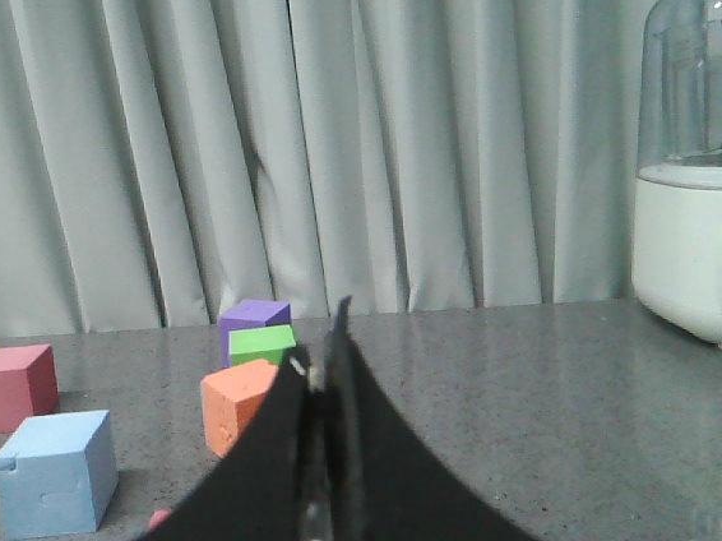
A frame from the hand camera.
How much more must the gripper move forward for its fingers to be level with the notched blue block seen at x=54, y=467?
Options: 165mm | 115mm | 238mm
238mm
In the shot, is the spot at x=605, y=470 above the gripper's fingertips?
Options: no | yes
no
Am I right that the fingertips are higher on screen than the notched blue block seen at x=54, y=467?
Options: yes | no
yes
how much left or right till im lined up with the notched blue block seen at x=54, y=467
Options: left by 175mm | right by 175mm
left by 175mm
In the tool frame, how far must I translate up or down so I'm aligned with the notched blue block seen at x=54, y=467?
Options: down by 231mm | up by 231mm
down by 231mm
